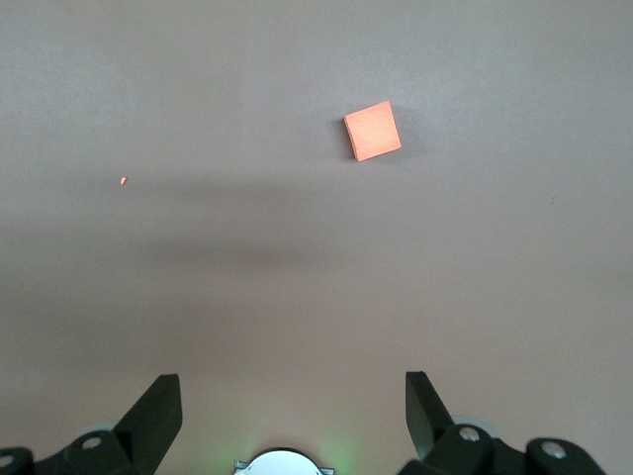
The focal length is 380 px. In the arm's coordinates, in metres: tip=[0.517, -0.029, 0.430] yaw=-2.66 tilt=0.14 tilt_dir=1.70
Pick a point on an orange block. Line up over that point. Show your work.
Orange block: at (372, 131)
Where the gripper would land: (322, 208)
Error right in the picture ≈ 0.069 m
Error up in the picture ≈ 0.112 m
Picture right, in the arm's axes = (cos(yaw), sin(yaw)) = (cos(-2.66), sin(-2.66)) = (-0.886, -0.463)
Picture up, in the arm's axes = (-sin(yaw), cos(yaw)) = (0.463, -0.886)
Move = error right * picture right + error up * picture up = 0.069 * (-0.886, -0.463) + 0.112 * (0.463, -0.886) = (-0.009, -0.131) m
Target = tip + move = (0.517, -0.029) + (-0.009, -0.131) = (0.508, -0.160) m
Distance to move = sqrt((-0.009)^2 + (-0.131)^2) = 0.131 m
Lined up before the move (within 0.02 m)? 0.131 >= 0.02, so no
